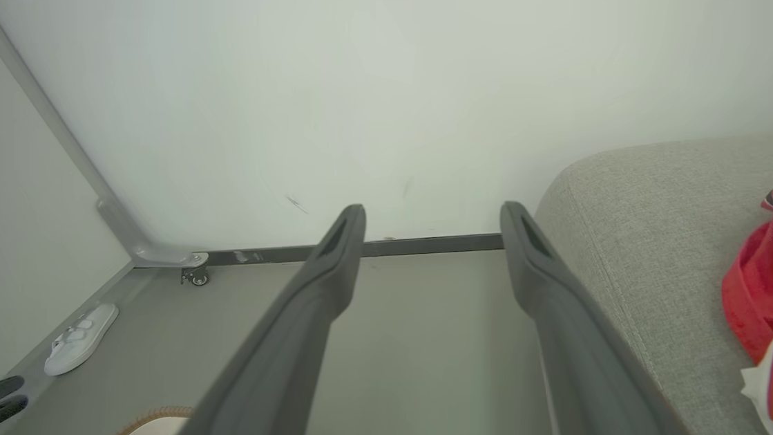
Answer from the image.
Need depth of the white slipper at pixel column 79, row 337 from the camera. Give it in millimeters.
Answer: about 695 mm
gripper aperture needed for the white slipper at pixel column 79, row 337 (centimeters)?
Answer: about 7.3 cm
